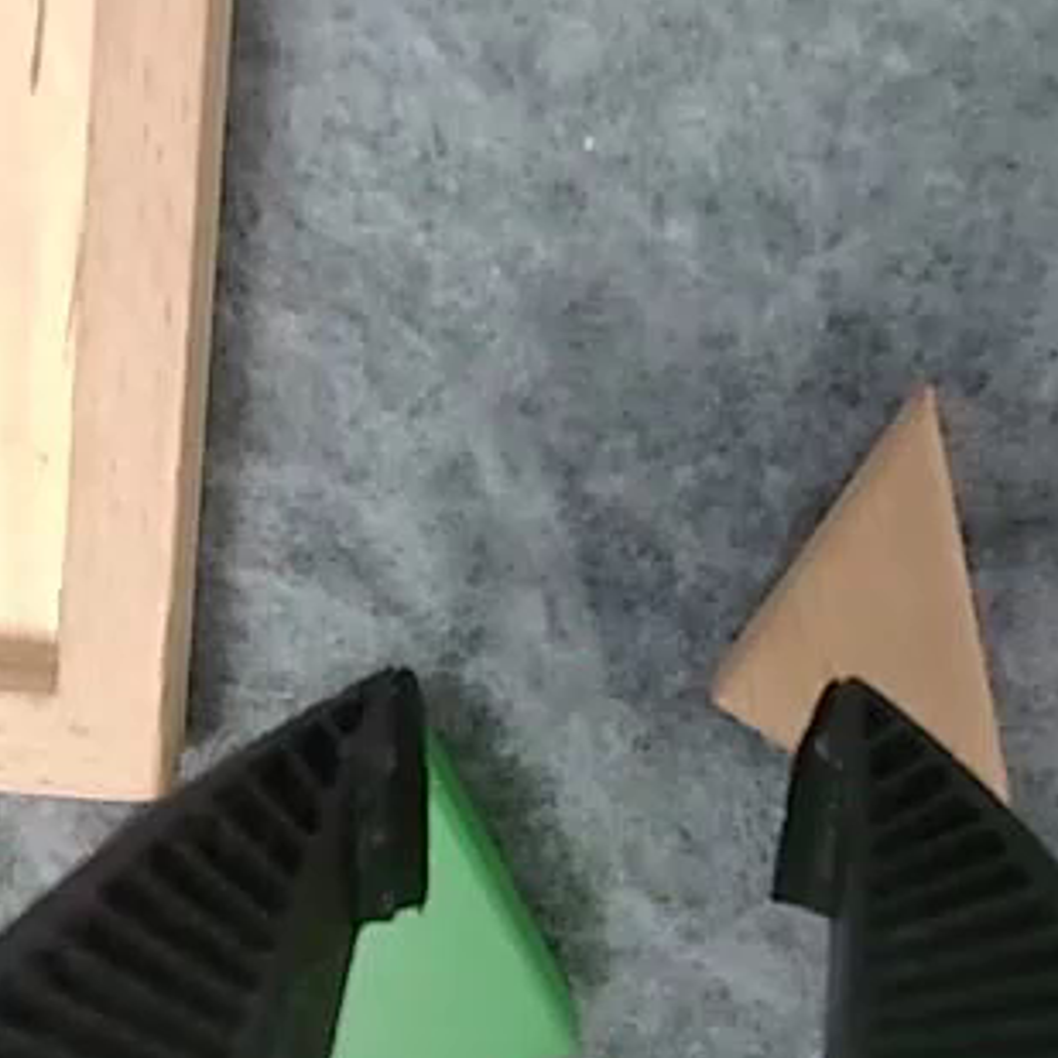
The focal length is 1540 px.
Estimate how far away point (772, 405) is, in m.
0.145
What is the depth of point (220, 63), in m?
0.135
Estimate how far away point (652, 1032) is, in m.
0.154
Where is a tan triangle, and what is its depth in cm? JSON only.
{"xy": [874, 597], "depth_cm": 13.9}
